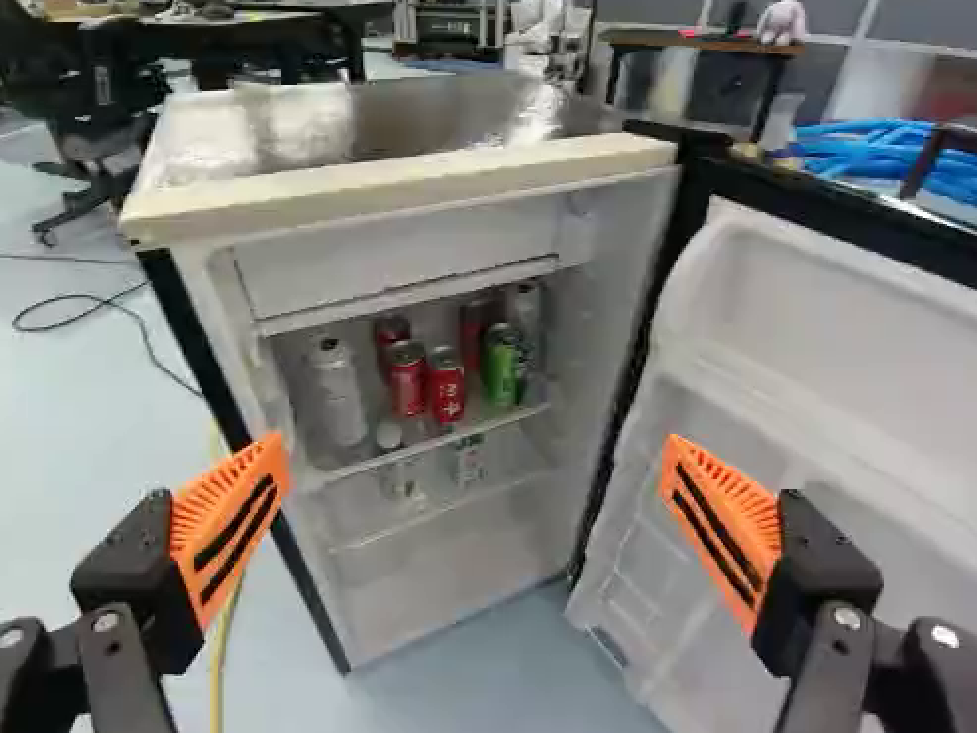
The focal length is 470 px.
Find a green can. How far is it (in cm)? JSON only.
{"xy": [502, 341], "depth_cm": 64.9}
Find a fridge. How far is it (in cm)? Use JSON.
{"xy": [863, 351], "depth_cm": 36.0}
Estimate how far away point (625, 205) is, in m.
0.498
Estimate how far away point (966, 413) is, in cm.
31.9
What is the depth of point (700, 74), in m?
2.949
